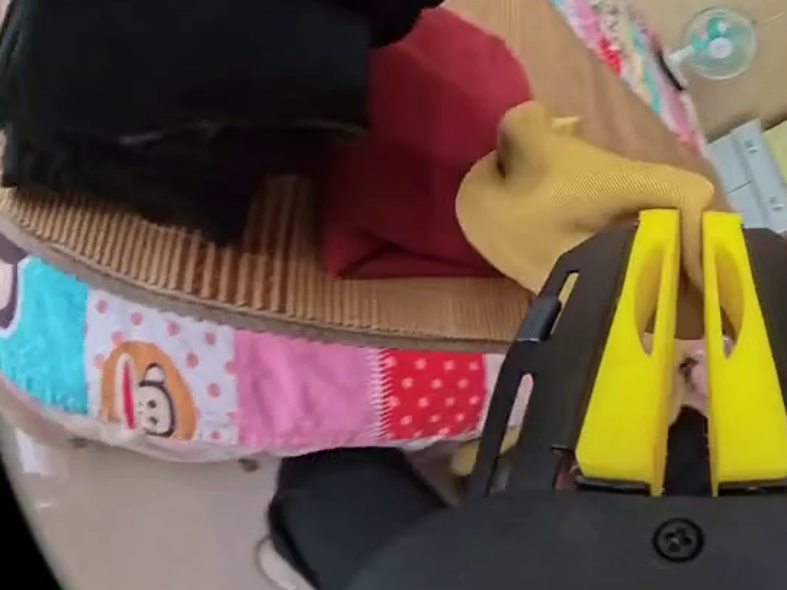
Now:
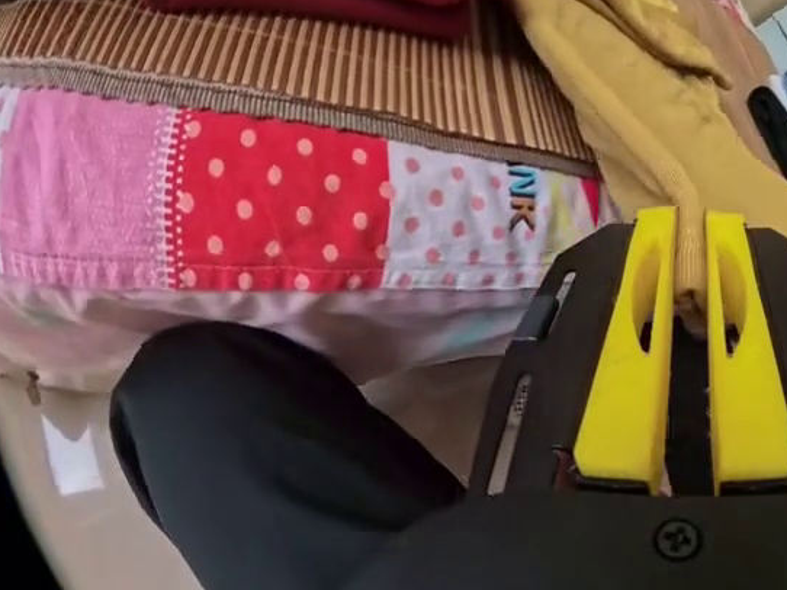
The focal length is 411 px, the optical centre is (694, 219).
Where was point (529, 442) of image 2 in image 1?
on the gripper
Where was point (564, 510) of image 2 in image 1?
on the gripper
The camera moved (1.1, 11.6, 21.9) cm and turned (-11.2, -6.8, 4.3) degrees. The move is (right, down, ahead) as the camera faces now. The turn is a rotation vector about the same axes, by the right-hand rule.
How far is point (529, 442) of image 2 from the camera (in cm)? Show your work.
Match in image 1: it moves with the camera, so can't triangulate
Depth by eye ≈ 6.3 cm
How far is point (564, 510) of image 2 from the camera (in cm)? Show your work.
Match in image 1: it moves with the camera, so can't triangulate
Depth by eye ≈ 4.8 cm
